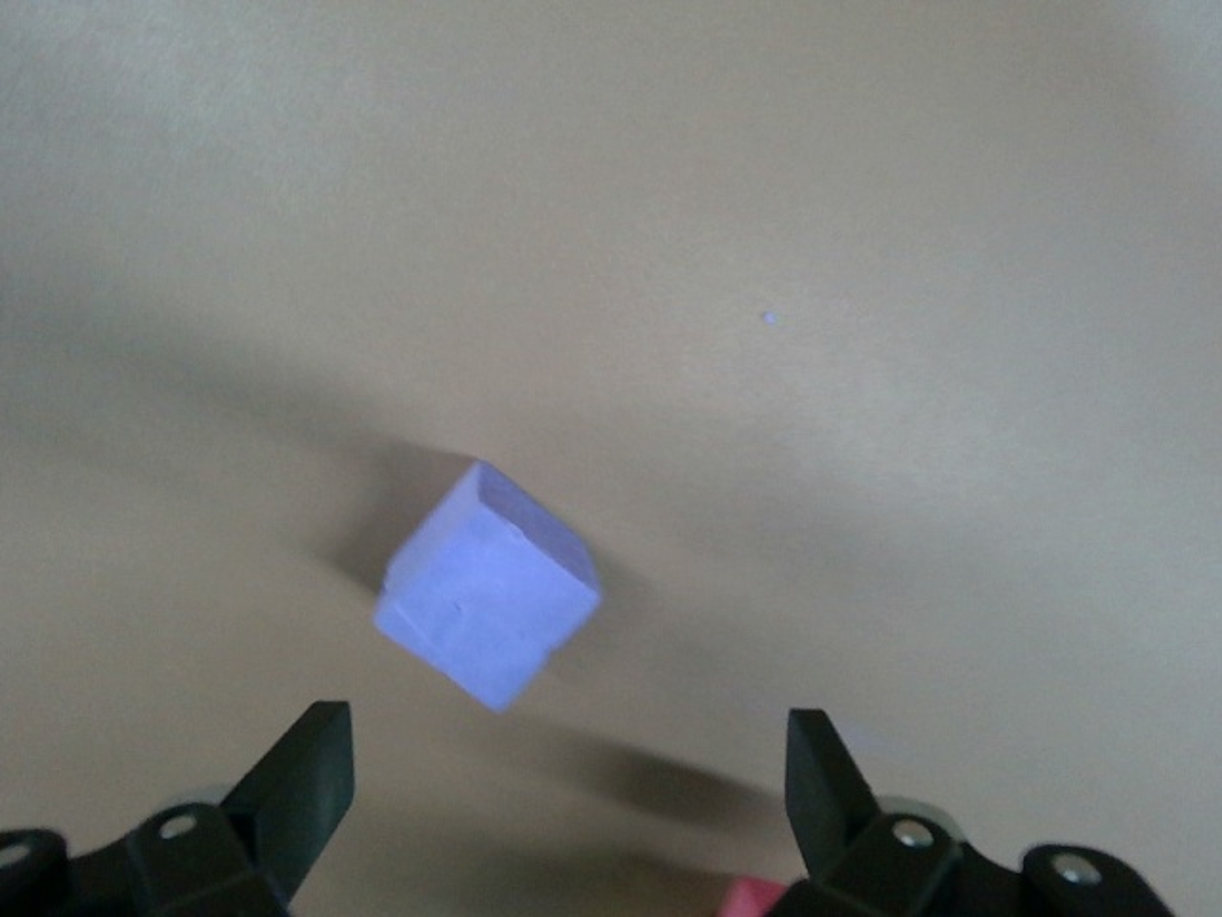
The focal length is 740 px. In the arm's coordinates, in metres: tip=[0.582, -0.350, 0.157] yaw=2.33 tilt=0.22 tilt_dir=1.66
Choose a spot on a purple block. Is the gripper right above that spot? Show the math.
Purple block: at (489, 587)
Going straight down, the gripper lands at: (536, 578)
Offset right in the image ~ -0.016 m
Offset up in the image ~ -0.003 m
Image right, in the arm's axes = (cos(yaw), sin(yaw)) = (cos(2.33), sin(2.33)) = (-0.688, 0.725)
Image up, in the arm's axes = (-sin(yaw), cos(yaw)) = (-0.725, -0.688)
Move = offset right * image right + offset up * image up = -0.016 * (-0.688, 0.725) + (-0.003) * (-0.725, -0.688) = (0.013, -0.010) m
New position = tip + move = (0.582, -0.350) + (0.013, -0.010) = (0.595, -0.360) m
Distance to move = sqrt(0.013**2 + (-0.010)**2) = 0.016 m
Lined up (within 0.02 m)? 0.016 < 0.02, so yes
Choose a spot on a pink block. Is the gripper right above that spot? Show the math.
Pink block: at (749, 889)
Going straight down, the gripper lands at: (536, 578)
Offset right in the image ~ 0.104 m
Offset up in the image ~ -0.200 m
Image right, in the arm's axes = (cos(yaw), sin(yaw)) = (cos(2.33), sin(2.33)) = (-0.688, 0.725)
Image up, in the arm's axes = (-sin(yaw), cos(yaw)) = (-0.725, -0.688)
Move = offset right * image right + offset up * image up = 0.104 * (-0.688, 0.725) + (-0.200) * (-0.725, -0.688) = (0.073, 0.213) m
New position = tip + move = (0.582, -0.350) + (0.073, 0.213) = (0.655, -0.137) m
Distance to move = sqrt(0.073**2 + 0.213**2) = 0.225 m
Lined up (within 0.02 m)? 0.225 >= 0.02, so no
